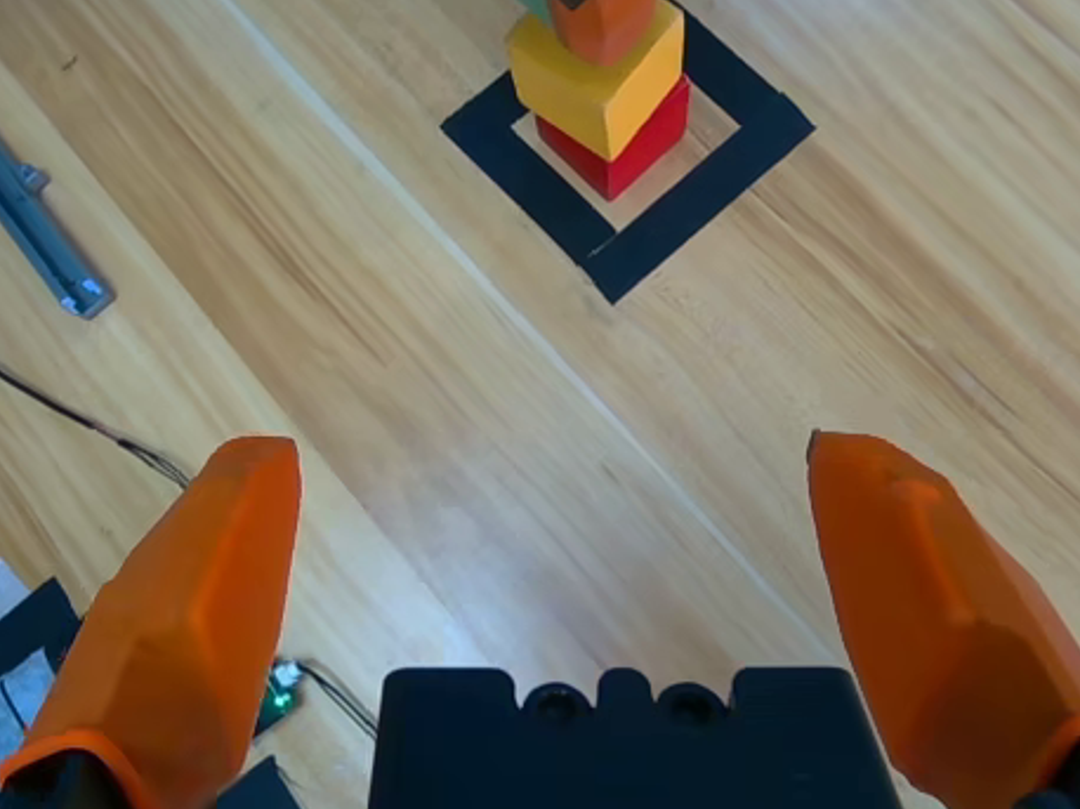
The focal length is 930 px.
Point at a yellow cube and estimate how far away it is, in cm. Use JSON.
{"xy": [600, 107], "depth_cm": 27.8}
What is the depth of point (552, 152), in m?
0.359
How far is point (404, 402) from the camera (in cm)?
34.8
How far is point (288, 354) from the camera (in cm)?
35.7
